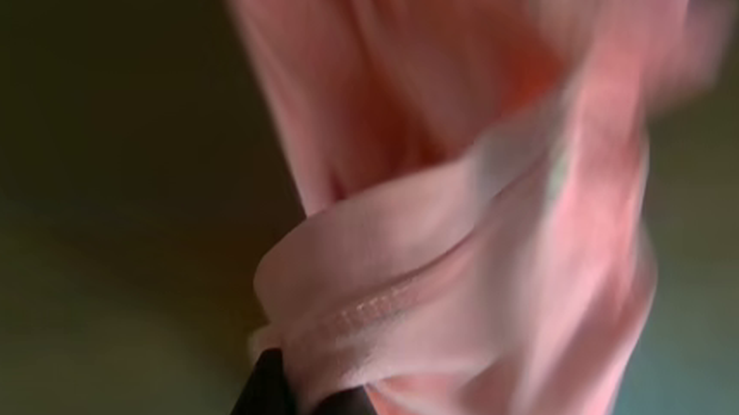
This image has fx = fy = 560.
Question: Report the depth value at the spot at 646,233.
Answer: Approximately 32.5 cm

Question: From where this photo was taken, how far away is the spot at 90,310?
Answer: Approximately 18.5 cm

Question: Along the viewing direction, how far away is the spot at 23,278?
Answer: Approximately 17.4 cm

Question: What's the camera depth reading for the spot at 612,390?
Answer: Approximately 31.1 cm

